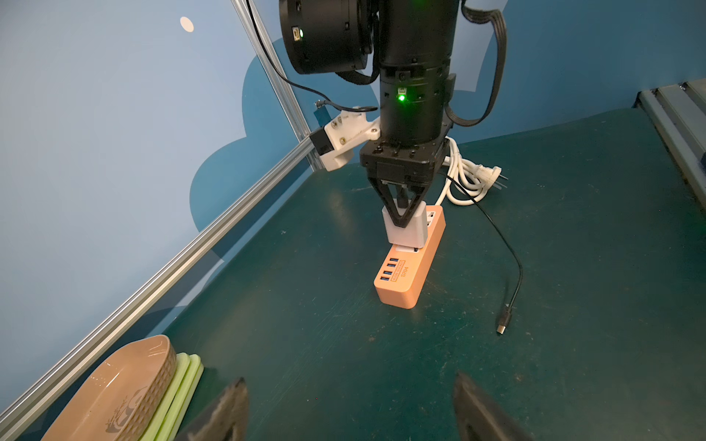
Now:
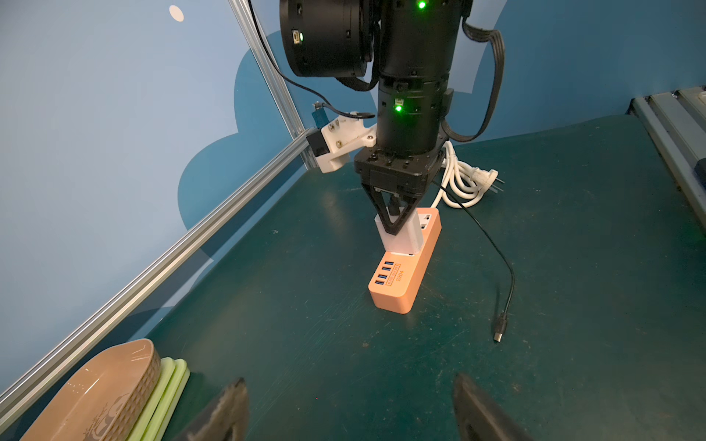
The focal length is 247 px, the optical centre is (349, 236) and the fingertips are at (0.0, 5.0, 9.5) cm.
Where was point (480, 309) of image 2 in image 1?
[484, 303]
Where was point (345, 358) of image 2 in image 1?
[352, 351]
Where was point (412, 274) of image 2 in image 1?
[417, 270]
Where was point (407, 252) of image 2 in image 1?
[413, 246]
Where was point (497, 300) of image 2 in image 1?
[505, 294]
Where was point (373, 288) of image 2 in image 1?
[378, 284]
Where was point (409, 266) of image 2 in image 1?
[413, 262]
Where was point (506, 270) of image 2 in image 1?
[513, 264]
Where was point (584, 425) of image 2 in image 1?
[585, 413]
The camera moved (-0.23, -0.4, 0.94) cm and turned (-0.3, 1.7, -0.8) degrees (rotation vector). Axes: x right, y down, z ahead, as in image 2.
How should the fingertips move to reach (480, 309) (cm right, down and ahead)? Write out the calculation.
Match in image 1: (484, 303)
Lens distortion: small
Without the rotation = (484, 303) rotated by (0.3, -1.7, 0.8) degrees = (474, 302)
Disparity in y = 302 − 309 = -7 px, too small to triangulate
Depth ≈ 26.0 cm
Right of the camera ≈ 13.8 cm
Down from the camera ≈ 7.1 cm
Offset = (right, down, depth) − fingertips = (13.8, 7.1, 26.0) − (0.0, 5.0, 9.5) = (13.8, 2.1, 16.5) cm
If I closed now, would that point be between the fingertips? no
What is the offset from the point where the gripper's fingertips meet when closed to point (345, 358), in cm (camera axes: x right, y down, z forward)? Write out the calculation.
Match in image 1: (352, 351)
Lens distortion: small
Without the rotation = (352, 351) rotated by (0.3, -1.7, 0.8) degrees = (343, 349)
Disparity in y = 349 − 358 = -9 px, too small to triangulate
Depth ≈ 27.5 cm
Right of the camera ≈ -0.4 cm
Down from the camera ≈ 12.6 cm
Offset = (right, down, depth) − fingertips = (-0.4, 12.6, 27.5) − (0.0, 5.0, 9.5) = (-0.4, 7.6, 18.0) cm
If I closed now, would that point be between the fingertips? no
